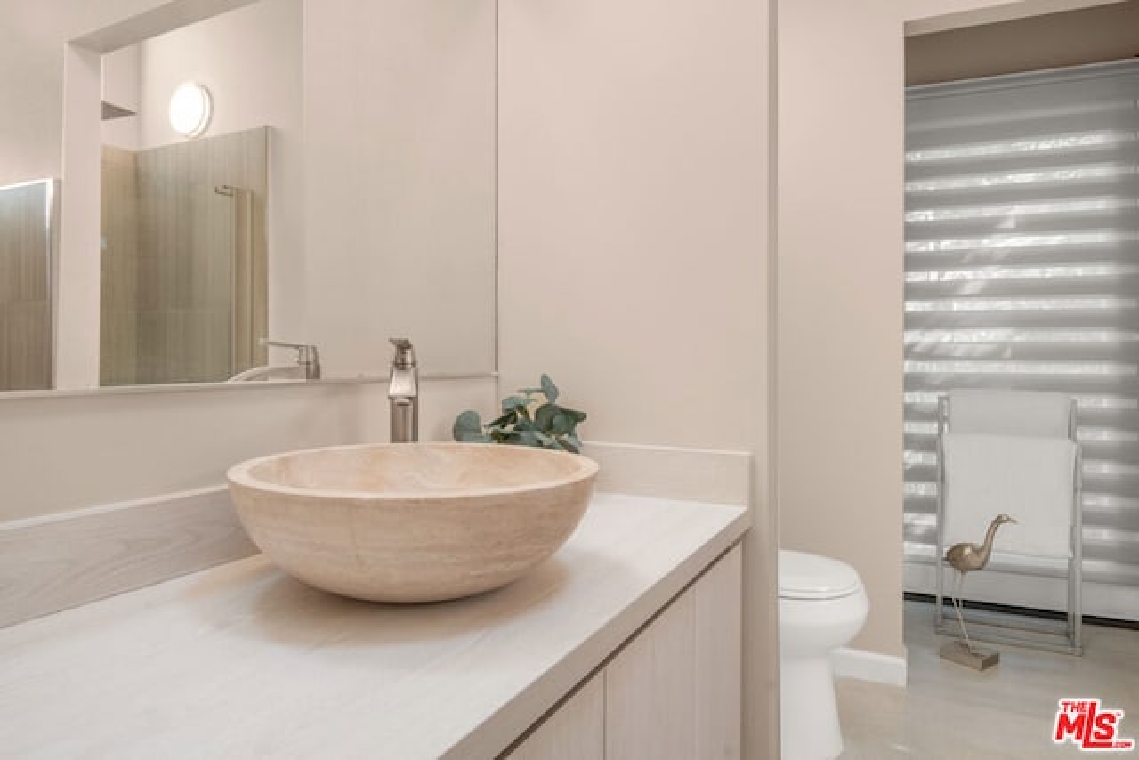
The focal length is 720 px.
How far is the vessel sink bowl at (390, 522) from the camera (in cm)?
62.9
